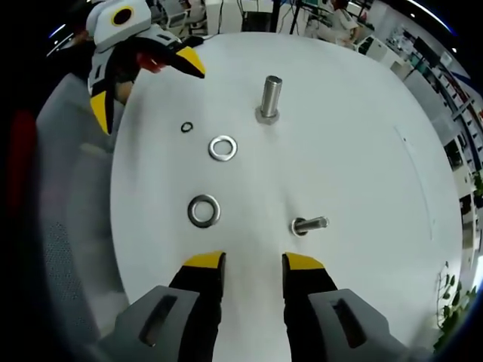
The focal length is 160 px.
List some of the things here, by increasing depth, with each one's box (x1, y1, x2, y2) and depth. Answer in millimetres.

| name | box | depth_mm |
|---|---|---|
| silver metal bolt | [291, 216, 329, 237] | 150 |
| silver metal washer | [188, 195, 220, 229] | 162 |
| silver metal washer | [208, 135, 238, 161] | 183 |
| silver metal bolt | [256, 75, 282, 124] | 191 |

